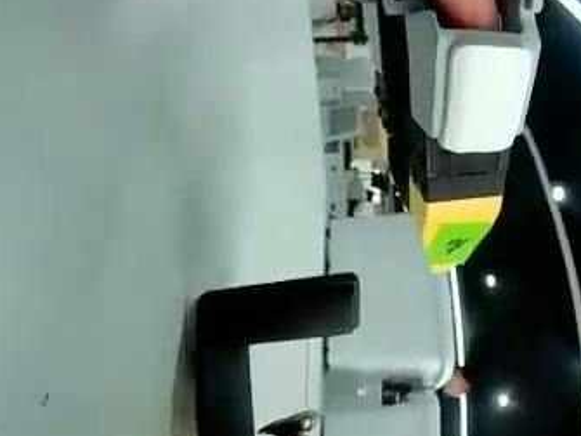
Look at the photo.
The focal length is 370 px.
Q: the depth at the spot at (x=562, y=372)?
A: about 243.7 cm
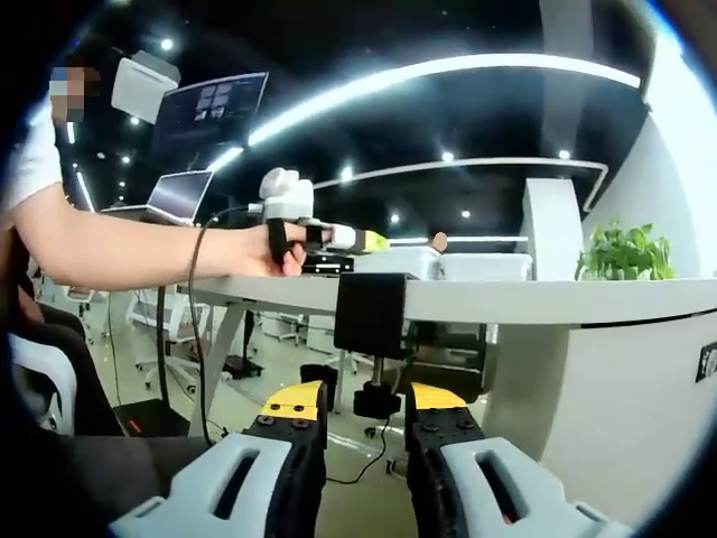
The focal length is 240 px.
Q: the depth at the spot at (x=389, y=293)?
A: about 15.0 cm
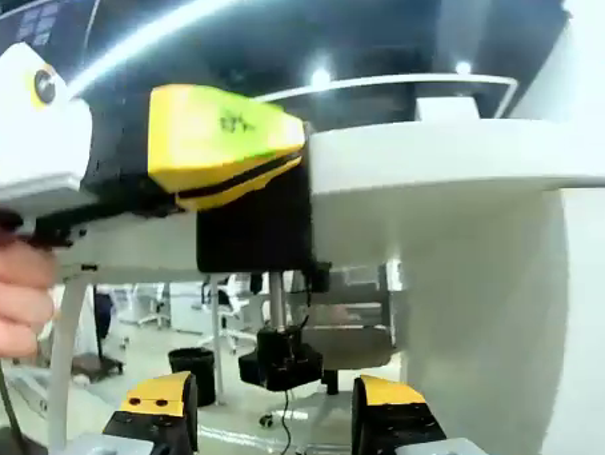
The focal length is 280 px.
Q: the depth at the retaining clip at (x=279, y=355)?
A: about 10.3 cm
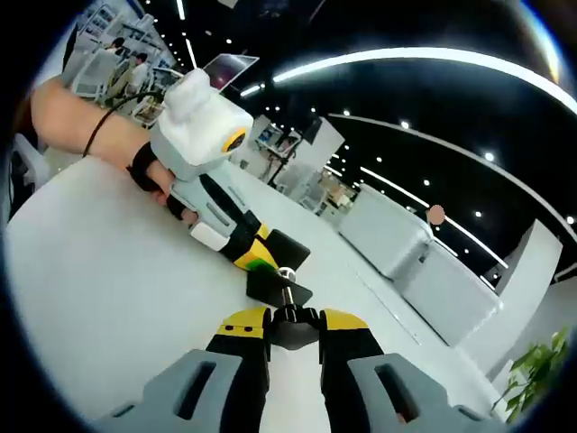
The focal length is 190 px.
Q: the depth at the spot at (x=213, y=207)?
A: about 15.2 cm
